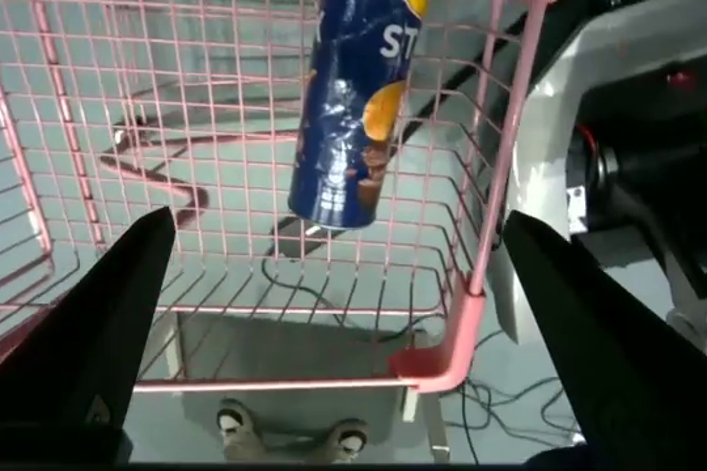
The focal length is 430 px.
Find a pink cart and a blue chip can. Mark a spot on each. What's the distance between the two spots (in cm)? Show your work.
Pink cart: pixel (466, 327), depth ≈ 23.9 cm
Blue chip can: pixel (350, 118), depth ≈ 25.9 cm
Difference in the image plane ≈ 13.9 cm
Depth difference = 25.9 - 23.9 = 2.0 cm
Straight-line distance = sqrt(difference in the image plane^2 + depth difference^2) = sqrt(13.9^2 + 2.0^2) = 14.0 cm
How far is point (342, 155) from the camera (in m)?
0.267
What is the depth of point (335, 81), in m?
0.254
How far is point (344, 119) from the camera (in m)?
0.260
